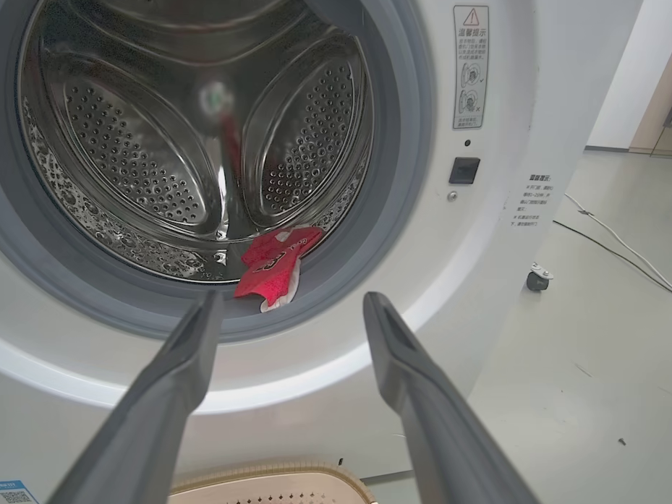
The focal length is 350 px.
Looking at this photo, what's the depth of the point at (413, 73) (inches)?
9.7

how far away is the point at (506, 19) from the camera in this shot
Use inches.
9.8

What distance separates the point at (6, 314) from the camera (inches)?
9.9

